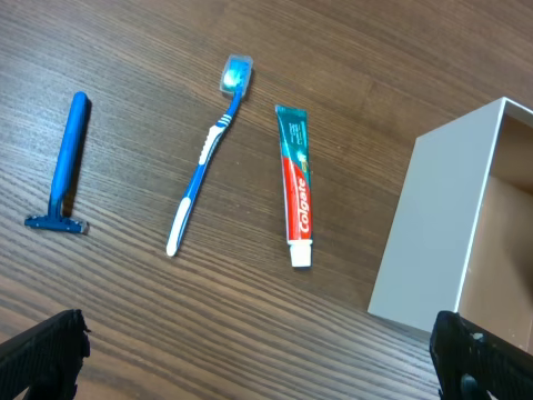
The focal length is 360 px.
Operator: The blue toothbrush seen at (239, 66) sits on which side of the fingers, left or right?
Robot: Left
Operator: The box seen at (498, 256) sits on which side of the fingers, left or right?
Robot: Right
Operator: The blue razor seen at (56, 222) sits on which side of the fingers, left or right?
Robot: Left
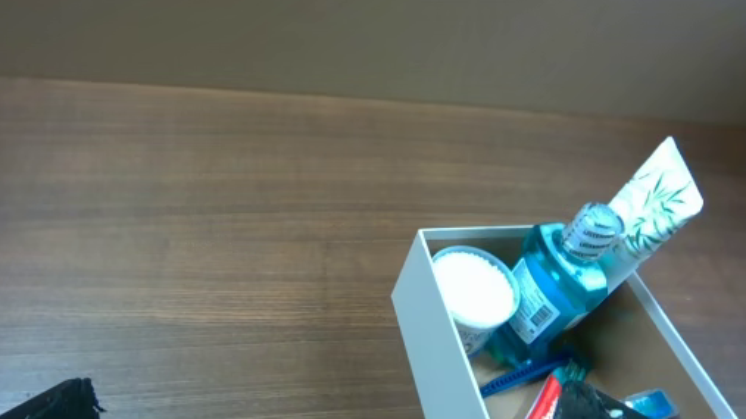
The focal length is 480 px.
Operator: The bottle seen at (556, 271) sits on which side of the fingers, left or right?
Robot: Right
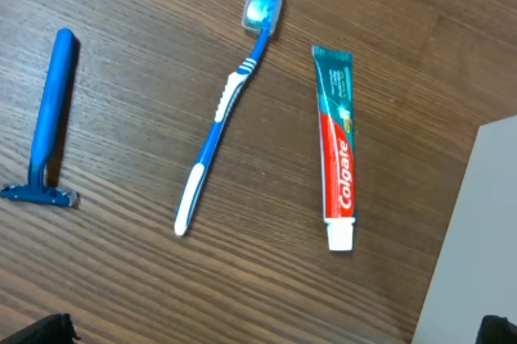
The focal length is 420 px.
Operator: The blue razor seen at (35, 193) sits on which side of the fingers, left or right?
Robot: Left
